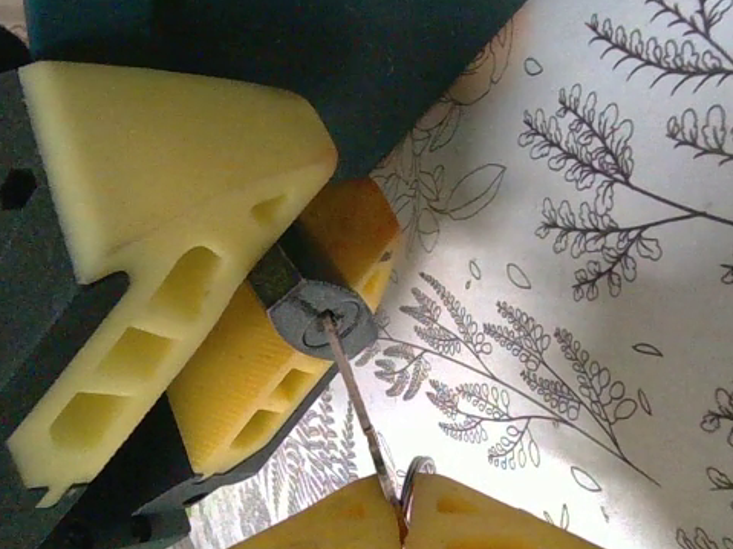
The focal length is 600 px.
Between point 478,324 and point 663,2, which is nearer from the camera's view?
point 663,2

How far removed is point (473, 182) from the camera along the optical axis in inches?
4.69

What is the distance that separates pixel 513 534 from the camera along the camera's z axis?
0.231 ft

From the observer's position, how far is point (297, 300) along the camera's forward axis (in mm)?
87

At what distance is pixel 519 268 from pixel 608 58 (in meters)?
0.039

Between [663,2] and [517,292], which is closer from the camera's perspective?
[663,2]

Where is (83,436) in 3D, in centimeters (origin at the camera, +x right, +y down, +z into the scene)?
(-3.8, 2.2, 8.1)

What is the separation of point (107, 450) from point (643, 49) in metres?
0.094

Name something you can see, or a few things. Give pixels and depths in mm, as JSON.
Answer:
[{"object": "padlock", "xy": [306, 315], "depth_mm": 90}]

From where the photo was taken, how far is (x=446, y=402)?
0.135m

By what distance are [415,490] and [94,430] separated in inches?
1.75

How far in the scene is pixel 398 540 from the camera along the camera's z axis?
0.070 meters

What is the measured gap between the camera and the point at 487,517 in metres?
0.074

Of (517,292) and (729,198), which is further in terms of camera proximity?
(517,292)

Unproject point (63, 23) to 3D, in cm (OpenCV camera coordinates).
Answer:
(-3.9, -3.2, 7.8)

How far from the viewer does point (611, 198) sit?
0.292 ft

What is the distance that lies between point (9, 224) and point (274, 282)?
0.109 ft

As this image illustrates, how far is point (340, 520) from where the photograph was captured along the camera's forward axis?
7.6cm
